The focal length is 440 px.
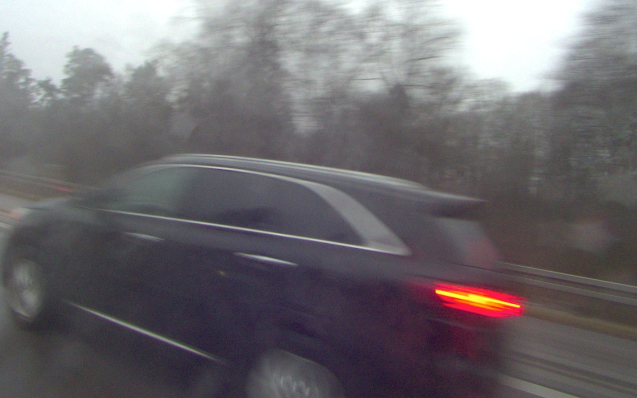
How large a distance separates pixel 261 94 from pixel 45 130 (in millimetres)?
12395

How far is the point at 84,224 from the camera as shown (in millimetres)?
3394

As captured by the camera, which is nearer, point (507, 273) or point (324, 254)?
point (507, 273)

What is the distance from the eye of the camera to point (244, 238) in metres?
3.36

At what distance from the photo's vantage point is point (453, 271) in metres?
2.34

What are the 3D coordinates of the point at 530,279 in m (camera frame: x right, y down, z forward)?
(0.98, 0.36, 2.13)

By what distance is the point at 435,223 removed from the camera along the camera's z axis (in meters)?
2.30

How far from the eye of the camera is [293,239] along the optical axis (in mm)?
2653

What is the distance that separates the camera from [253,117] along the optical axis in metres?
21.7

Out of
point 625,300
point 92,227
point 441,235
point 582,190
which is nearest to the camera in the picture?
point 441,235

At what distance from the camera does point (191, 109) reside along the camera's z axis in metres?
22.6

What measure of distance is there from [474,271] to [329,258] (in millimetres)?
858

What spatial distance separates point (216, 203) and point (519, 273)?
186cm

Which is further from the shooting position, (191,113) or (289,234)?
(191,113)

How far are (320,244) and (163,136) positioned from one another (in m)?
17.5

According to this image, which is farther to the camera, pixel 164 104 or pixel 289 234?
pixel 164 104

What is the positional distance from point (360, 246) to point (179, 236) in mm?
1430

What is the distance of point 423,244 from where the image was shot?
2.21 meters

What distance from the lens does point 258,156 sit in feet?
82.8

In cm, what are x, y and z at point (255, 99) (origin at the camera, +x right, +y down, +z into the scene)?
(-352, -532, 2412)

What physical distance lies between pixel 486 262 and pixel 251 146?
2339 centimetres

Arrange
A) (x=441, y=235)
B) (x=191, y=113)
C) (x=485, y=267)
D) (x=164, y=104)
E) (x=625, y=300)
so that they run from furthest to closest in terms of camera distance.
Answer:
1. (x=191, y=113)
2. (x=164, y=104)
3. (x=625, y=300)
4. (x=485, y=267)
5. (x=441, y=235)

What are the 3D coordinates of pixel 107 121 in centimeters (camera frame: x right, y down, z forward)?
(-985, -348, 1985)
